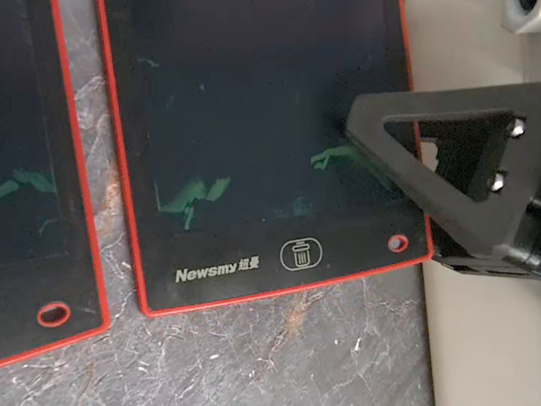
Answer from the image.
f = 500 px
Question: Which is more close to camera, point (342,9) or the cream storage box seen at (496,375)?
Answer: Point (342,9) is in front.

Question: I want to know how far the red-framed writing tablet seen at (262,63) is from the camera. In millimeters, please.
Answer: Depth: 229 mm.

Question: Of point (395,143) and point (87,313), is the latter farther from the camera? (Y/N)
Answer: N

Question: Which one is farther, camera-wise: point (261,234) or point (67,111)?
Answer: Point (261,234), it's more distant.

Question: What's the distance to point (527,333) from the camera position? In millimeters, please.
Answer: The camera is 289 mm from point (527,333).

